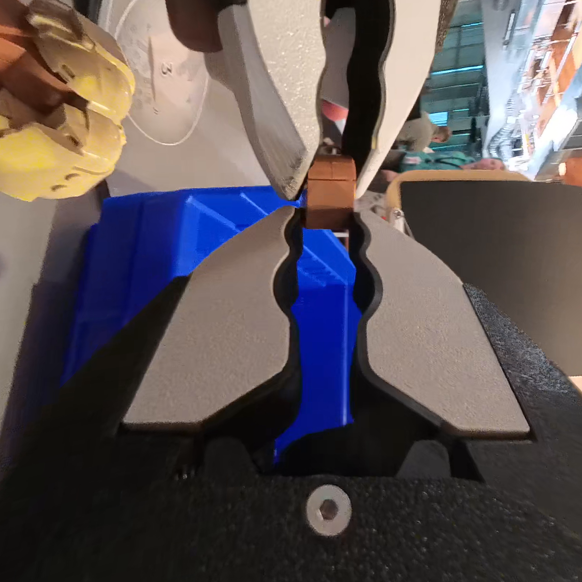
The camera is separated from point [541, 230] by 55 cm.
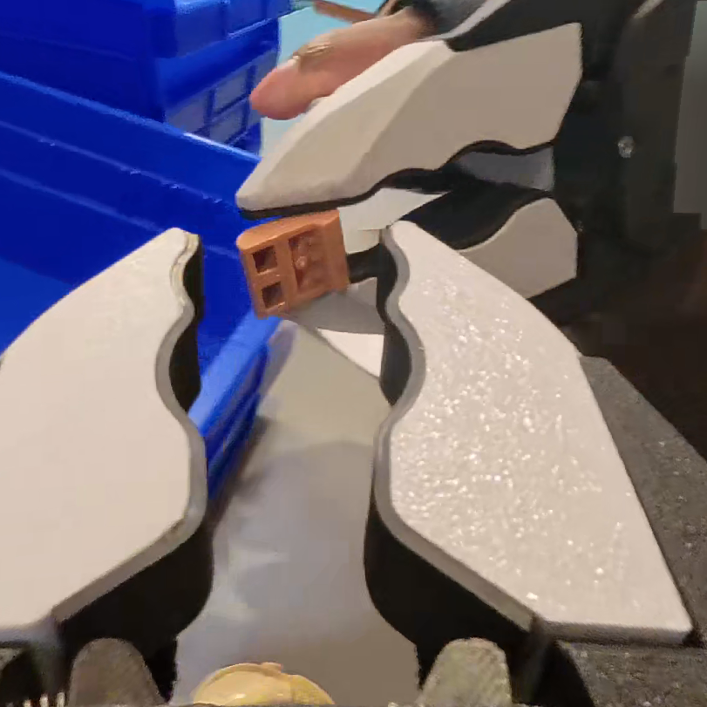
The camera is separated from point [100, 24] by 32 cm.
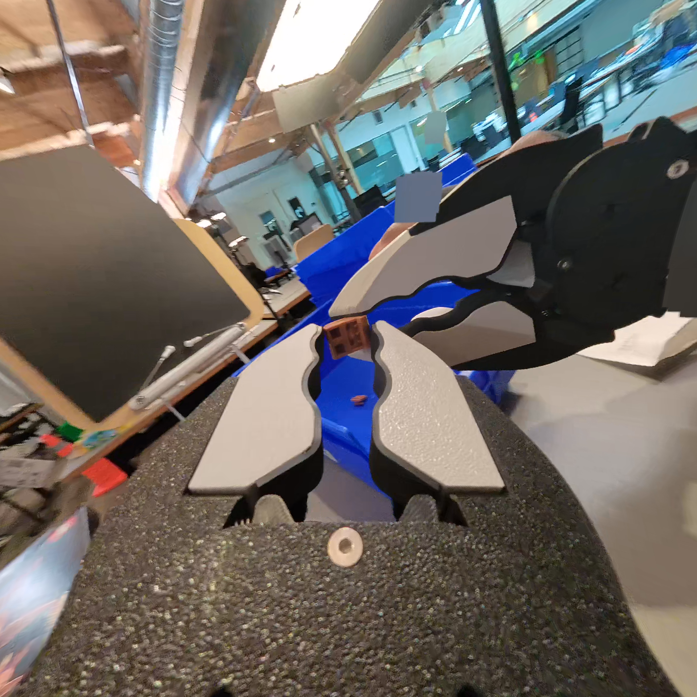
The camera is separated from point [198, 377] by 156 cm.
